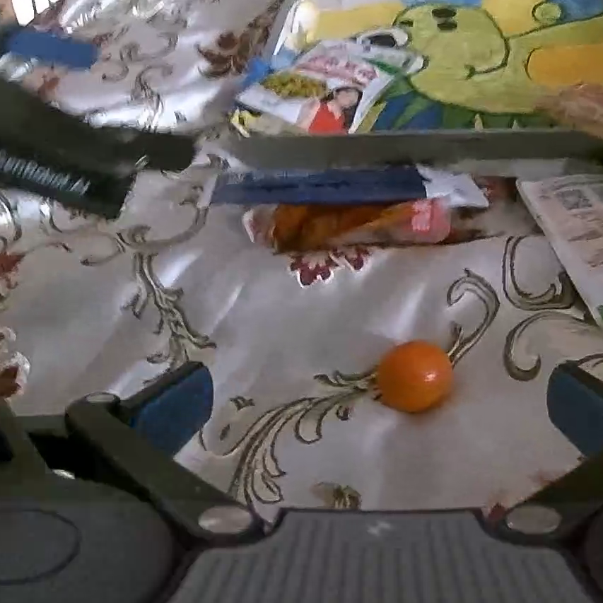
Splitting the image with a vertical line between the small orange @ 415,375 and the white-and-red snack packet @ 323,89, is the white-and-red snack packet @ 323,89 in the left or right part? left
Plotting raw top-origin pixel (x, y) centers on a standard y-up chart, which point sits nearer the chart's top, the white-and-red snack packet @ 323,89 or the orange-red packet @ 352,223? the orange-red packet
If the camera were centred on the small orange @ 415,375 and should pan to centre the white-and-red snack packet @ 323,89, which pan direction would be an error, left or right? right
